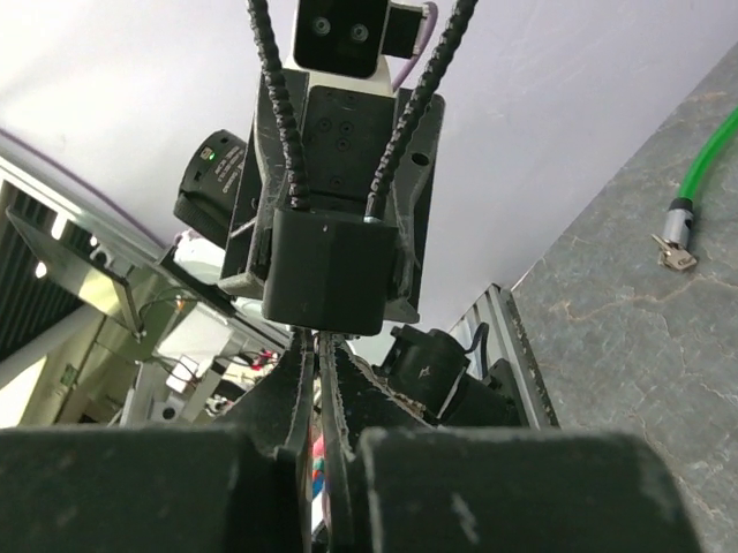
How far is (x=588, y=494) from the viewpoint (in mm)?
33

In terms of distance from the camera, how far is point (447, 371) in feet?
1.64

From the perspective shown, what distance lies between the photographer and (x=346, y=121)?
0.22m

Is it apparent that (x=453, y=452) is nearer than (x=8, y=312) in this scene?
Yes

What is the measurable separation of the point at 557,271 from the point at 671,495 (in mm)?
661

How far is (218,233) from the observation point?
1.016ft

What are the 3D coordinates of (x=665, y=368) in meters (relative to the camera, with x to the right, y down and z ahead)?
(0.229, 0.071, 0.405)

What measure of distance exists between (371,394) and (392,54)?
198 mm

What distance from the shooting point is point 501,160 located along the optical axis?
0.74 m

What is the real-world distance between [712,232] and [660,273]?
52 mm

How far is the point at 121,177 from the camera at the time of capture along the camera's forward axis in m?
0.79

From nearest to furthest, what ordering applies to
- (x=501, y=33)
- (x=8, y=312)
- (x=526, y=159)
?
1. (x=501, y=33)
2. (x=526, y=159)
3. (x=8, y=312)

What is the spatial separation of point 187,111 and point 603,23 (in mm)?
586

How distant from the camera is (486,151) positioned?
2.432 feet

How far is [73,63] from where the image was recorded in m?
0.72

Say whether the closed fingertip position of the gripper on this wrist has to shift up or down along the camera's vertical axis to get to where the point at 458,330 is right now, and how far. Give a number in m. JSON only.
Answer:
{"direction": "down", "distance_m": 0.070}

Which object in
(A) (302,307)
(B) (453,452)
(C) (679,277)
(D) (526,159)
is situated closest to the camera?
(B) (453,452)

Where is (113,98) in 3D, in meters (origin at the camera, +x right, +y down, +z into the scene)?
(-0.396, -0.277, 0.737)

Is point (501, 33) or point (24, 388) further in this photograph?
point (24, 388)

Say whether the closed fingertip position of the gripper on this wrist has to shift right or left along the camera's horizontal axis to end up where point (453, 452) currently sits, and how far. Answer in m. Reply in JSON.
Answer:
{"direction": "right", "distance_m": 0.020}

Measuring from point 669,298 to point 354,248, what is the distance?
41.3 cm

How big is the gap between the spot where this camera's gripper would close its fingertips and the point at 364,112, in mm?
120

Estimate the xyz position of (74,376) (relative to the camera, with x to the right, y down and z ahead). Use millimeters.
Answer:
(-2572, 873, 4109)

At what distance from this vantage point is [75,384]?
13.456ft

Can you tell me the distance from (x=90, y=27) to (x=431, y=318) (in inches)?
27.34

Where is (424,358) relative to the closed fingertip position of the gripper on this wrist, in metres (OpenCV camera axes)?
(0.069, 0.063, 0.347)

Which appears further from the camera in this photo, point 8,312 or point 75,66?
point 8,312
